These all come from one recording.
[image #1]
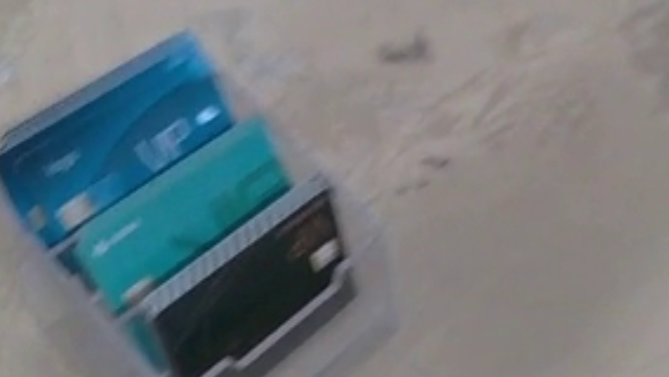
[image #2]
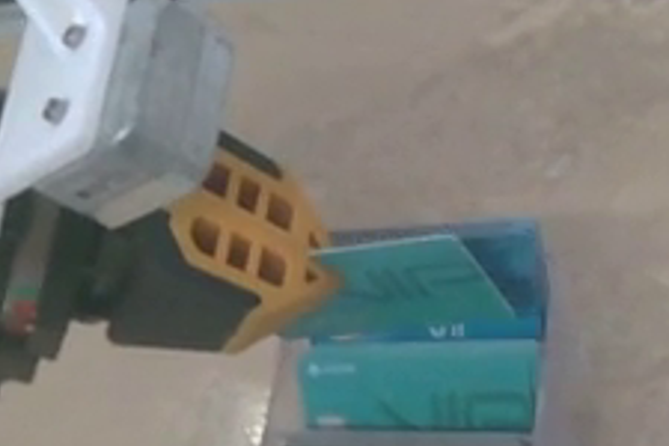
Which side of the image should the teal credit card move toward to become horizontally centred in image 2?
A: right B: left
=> B
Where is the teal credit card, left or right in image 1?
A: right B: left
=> B
